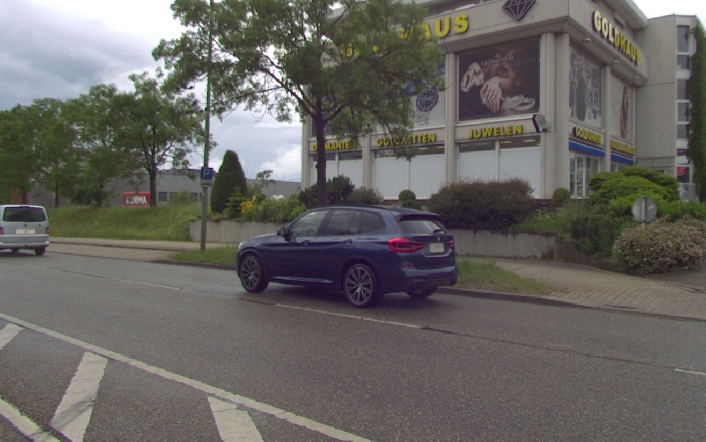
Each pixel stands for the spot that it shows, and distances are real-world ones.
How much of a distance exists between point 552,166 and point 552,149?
72cm

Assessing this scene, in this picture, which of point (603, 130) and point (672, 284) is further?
point (603, 130)

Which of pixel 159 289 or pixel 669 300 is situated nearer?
pixel 669 300

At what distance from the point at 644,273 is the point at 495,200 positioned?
656 centimetres

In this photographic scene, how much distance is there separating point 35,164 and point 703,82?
57.2 m

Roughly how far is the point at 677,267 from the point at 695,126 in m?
23.4

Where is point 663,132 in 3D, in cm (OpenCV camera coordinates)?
(1838, -507, 3051)

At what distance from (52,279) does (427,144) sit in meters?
17.9

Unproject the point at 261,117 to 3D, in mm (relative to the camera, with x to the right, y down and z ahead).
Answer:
(-2753, -3042, 16293)

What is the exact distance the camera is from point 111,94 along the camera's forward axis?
37.0 meters

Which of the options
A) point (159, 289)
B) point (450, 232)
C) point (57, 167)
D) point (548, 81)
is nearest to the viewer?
point (450, 232)

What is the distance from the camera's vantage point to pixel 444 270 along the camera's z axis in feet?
24.9

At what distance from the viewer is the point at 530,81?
75.2ft

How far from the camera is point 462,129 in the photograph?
25167 mm

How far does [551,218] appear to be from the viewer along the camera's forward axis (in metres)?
17.4

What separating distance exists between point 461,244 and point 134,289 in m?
7.10

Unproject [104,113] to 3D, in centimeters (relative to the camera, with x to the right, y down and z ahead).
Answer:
(-1660, -706, 3654)

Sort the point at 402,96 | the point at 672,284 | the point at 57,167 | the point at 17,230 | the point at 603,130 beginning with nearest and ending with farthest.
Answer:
1. the point at 672,284
2. the point at 402,96
3. the point at 17,230
4. the point at 603,130
5. the point at 57,167

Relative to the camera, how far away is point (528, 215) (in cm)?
1840

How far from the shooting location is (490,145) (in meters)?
27.4

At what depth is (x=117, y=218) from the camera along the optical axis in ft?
132

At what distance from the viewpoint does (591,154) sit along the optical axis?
26.0 metres

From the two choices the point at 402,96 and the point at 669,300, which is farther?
the point at 402,96
